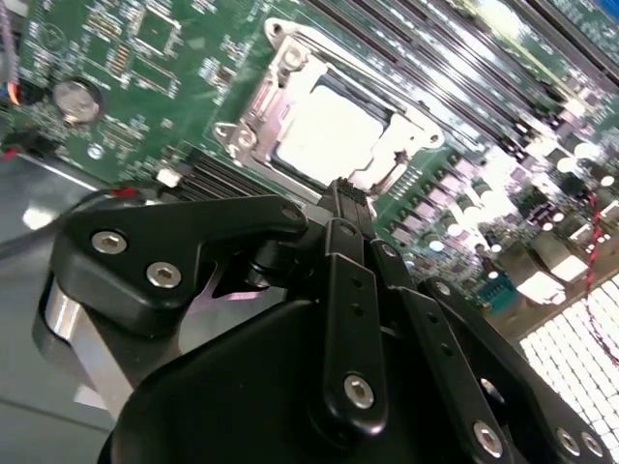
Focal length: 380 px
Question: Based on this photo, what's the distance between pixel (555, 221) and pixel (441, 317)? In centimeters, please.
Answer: 15.7 cm

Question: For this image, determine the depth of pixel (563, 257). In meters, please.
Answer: 0.211 m

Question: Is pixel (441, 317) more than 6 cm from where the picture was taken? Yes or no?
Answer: yes

